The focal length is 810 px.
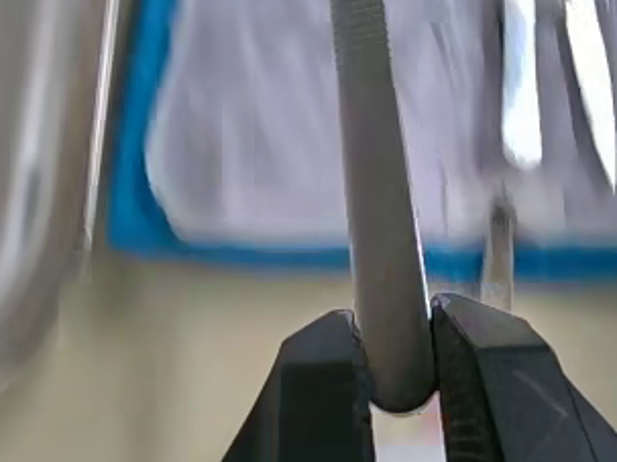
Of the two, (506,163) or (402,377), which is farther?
(506,163)

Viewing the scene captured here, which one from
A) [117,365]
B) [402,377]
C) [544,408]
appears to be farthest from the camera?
[117,365]

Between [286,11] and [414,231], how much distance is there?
13.4cm

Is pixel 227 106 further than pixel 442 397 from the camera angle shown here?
Yes

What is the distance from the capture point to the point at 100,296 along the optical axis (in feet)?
0.625

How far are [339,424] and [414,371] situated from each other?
2.5cm

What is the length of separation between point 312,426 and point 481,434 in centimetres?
1.5

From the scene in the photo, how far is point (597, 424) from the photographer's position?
0.230 ft

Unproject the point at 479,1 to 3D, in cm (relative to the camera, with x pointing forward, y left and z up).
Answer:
(22.0, -4.7, 6.3)

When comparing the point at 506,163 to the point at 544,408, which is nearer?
the point at 544,408

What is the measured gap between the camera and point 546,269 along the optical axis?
18.7 cm

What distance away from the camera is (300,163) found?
0.659ft

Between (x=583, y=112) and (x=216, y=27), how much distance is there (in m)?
0.100

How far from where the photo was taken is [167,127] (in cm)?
20.5

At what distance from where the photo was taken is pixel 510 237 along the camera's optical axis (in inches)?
7.52

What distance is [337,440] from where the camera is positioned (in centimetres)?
7.0

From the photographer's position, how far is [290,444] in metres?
0.070

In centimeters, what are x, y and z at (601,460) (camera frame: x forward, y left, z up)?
(6.7, -2.5, -1.9)

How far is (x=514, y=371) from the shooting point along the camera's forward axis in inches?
3.00

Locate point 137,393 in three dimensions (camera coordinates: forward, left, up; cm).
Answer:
(18.0, 3.8, -3.7)

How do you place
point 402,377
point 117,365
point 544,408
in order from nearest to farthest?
point 544,408 → point 402,377 → point 117,365

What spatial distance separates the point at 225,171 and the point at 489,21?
8.3 centimetres

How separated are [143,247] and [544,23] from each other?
0.398 ft
